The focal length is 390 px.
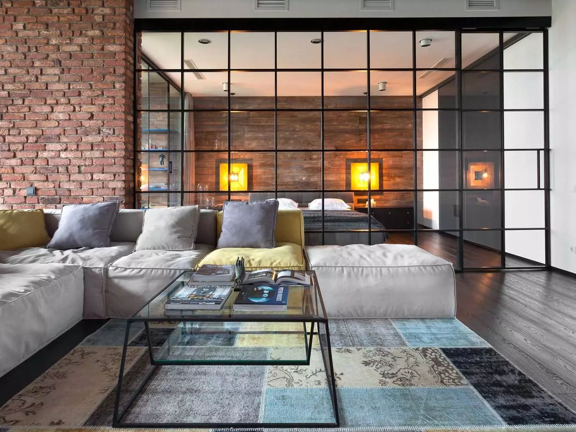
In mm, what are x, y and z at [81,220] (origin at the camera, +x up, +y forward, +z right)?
(-40, 3188, -1682)

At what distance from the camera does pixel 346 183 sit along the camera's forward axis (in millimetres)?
4305

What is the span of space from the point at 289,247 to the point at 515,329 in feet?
5.40

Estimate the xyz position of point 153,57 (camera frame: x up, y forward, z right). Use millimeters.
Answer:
(1781, 4404, -1514)

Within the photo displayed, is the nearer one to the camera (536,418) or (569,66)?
(536,418)

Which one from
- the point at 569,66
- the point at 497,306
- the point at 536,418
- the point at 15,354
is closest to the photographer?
the point at 536,418

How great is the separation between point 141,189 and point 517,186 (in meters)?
4.25

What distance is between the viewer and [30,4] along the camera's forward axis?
402cm

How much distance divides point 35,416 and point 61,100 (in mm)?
3474

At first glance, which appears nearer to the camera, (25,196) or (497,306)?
(497,306)

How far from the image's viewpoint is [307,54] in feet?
14.1

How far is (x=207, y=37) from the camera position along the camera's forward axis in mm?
4271

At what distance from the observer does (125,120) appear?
4092 mm

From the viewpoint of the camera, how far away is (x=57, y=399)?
166 centimetres

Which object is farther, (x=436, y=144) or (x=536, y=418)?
(x=436, y=144)

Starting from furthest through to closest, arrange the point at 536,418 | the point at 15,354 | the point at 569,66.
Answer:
the point at 569,66 > the point at 15,354 > the point at 536,418

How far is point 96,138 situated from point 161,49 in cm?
124

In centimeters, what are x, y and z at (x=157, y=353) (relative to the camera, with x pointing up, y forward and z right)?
(-55, 156, -52)

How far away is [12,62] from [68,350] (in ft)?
11.1

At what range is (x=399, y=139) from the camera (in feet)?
14.1

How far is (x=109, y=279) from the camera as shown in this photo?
268 cm

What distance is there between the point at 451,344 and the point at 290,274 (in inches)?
39.7

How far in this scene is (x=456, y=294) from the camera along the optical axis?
2.92 metres
